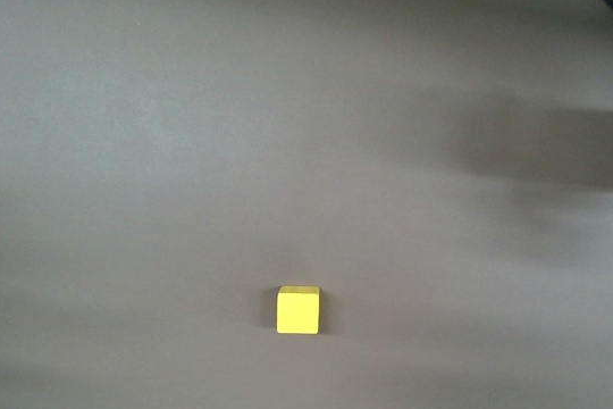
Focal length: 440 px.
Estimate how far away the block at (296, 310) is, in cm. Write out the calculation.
Actual size ≈ 5.3 cm
Edges: (276, 310), (320, 310)
Apparent size = 320 − 276 = 44 px
Distance from the camera = focal length × actual size / apparent size = 440 × 5.3 / 44 = 53.0 cm
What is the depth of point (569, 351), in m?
0.583
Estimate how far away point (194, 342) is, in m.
0.582
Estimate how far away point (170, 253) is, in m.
0.564
